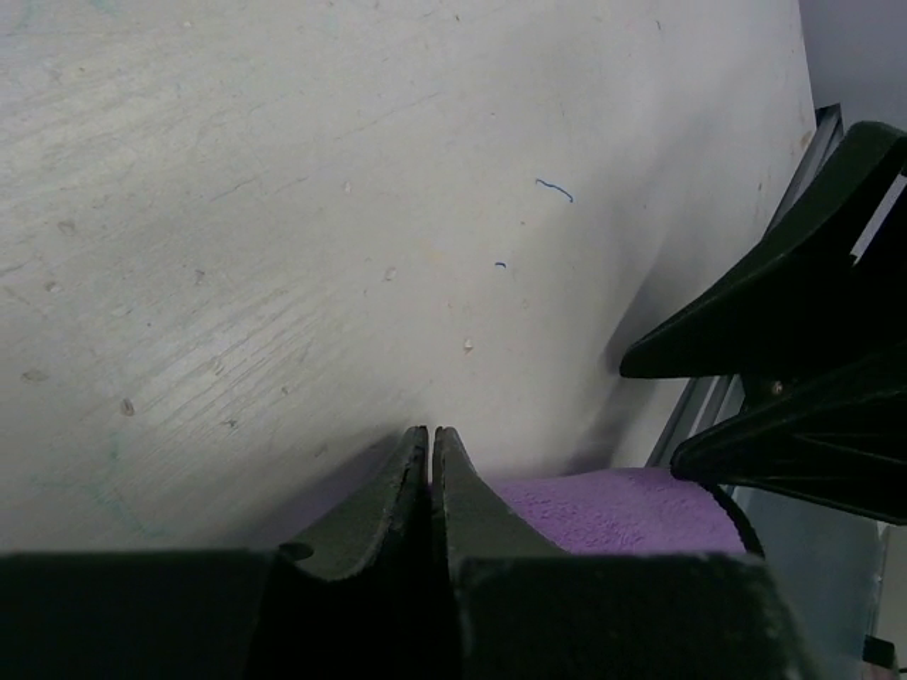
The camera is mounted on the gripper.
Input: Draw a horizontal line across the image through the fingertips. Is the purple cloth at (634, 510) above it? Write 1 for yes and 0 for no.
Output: 0
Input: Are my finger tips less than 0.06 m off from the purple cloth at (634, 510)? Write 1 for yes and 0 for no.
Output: 0
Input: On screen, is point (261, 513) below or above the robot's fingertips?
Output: below
